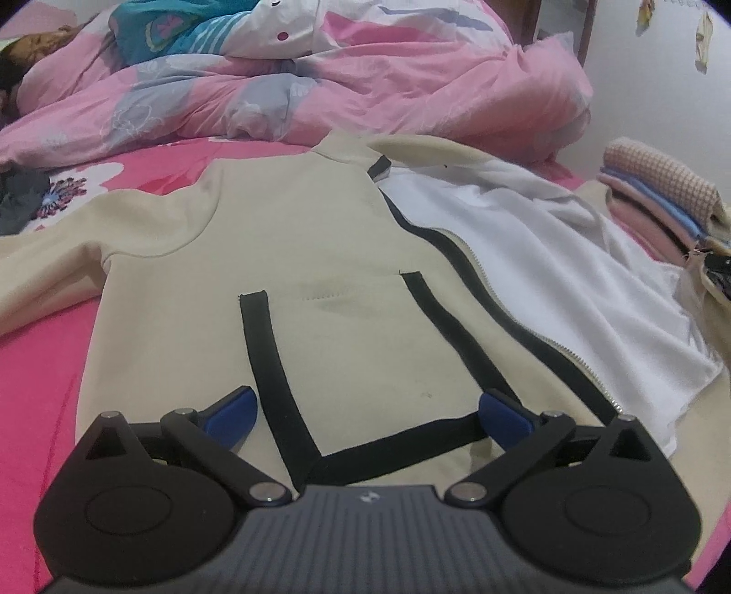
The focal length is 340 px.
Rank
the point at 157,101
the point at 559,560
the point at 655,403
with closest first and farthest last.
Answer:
the point at 559,560, the point at 655,403, the point at 157,101

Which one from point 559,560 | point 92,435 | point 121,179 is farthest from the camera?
point 121,179

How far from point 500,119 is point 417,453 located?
1.749ft

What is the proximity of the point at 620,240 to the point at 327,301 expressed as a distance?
13.40 inches

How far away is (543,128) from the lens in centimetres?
52.4

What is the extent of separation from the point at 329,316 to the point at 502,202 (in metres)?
0.285

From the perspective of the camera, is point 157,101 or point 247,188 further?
point 157,101

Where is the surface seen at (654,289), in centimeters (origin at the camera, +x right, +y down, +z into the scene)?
(30.6, -2.5, 26.9)

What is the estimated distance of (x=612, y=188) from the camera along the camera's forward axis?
1.829 feet

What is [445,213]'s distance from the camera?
35.1 centimetres

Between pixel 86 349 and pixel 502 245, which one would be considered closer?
pixel 86 349

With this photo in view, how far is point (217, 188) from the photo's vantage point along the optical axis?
0.277 meters

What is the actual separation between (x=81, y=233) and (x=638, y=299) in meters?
0.463

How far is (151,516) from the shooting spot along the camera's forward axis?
4.6cm

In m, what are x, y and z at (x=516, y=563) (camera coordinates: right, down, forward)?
(0.023, 0.039, 0.039)

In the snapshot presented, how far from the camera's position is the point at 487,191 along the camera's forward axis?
40.1cm

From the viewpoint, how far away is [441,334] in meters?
0.196

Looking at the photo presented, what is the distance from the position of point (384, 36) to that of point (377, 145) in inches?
12.76

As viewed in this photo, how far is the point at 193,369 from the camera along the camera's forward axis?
0.144m

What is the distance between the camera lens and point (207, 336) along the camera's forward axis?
0.161 meters

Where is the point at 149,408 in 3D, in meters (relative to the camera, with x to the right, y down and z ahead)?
(-0.094, 0.041, 0.121)

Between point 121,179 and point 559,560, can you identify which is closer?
point 559,560

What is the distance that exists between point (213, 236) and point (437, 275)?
0.551 feet
